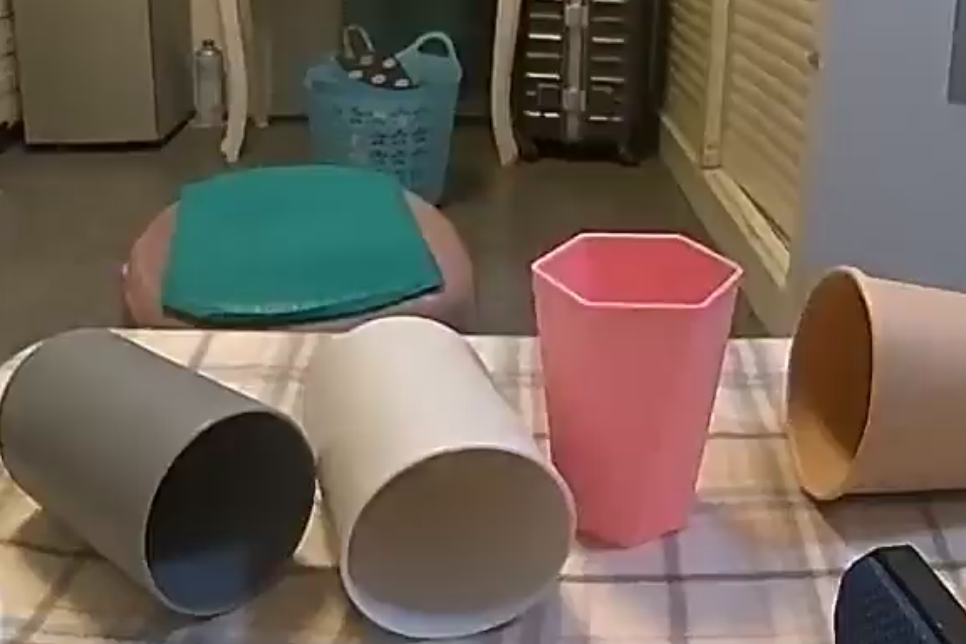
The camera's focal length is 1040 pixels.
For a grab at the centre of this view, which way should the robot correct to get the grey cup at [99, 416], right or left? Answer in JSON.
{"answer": "left"}
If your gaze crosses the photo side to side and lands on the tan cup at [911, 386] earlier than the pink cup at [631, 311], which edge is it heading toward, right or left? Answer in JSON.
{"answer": "left"}
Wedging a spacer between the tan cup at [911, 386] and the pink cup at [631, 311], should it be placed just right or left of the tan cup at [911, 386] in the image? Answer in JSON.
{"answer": "left"}
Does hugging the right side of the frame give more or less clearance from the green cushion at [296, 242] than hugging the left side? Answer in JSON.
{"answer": "more"}
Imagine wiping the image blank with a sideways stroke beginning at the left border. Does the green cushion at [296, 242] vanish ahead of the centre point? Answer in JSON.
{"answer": "yes"}
